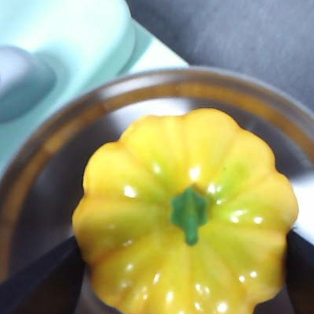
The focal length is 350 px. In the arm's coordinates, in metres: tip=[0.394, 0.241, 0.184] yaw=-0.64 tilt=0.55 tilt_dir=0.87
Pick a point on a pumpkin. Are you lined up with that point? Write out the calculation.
Pumpkin: pixel (187, 222)
Spot straight below the gripper: (185, 243)
Gap right in the image ~ -0.001 m
Gap up in the image ~ 0.008 m
Image right, in the arm's axes = (cos(yaw), sin(yaw)) = (cos(-0.64), sin(-0.64)) = (0.802, -0.597)
Image up, in the arm's axes = (-sin(yaw), cos(yaw)) = (0.597, 0.802)
Move = gap right * image right + gap up * image up = -0.001 * (0.802, -0.597) + 0.008 * (0.597, 0.802) = (0.004, 0.007) m
Target = tip + move = (0.394, 0.241) + (0.004, 0.007) = (0.398, 0.248) m
Distance to move = sqrt(0.004**2 + 0.007**2) = 0.008 m
Lined up (within 0.02 m)? 0.008 < 0.02, so yes
